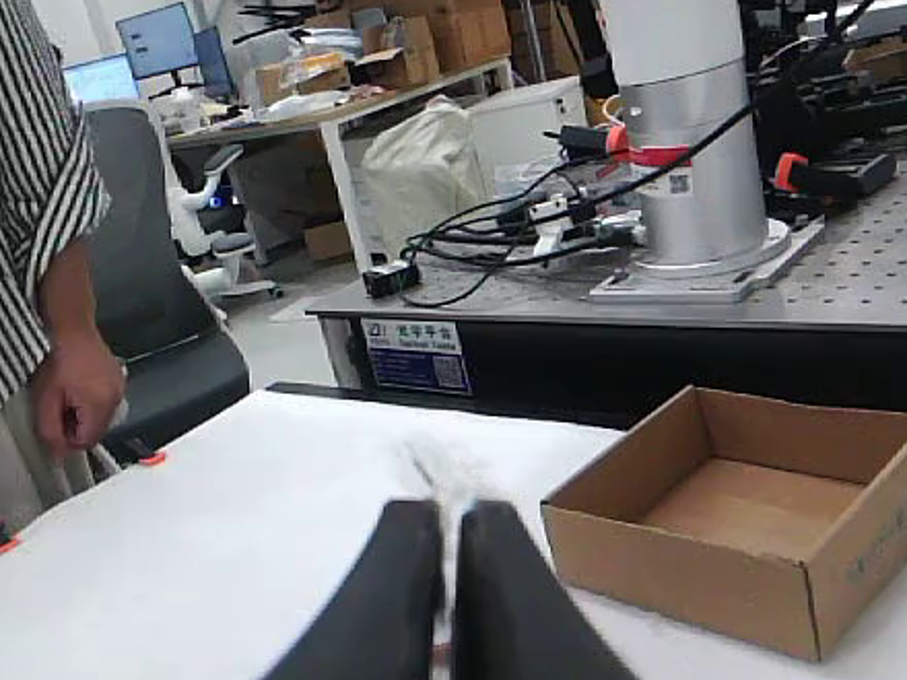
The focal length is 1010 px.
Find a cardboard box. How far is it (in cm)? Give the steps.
Pixel: (398, 60)
Edge pixels: (358, 62), (432, 47)
Apparent size = √((432 − 358)² + (62 − 47)²) = 76 px
True size ≈ 28.7 cm
Depth = focal length × true size / apparent size = 1010 × 28.7 / 76 = 381.4 cm
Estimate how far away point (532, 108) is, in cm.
330.4
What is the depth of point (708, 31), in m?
0.739
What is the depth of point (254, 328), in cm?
367.8
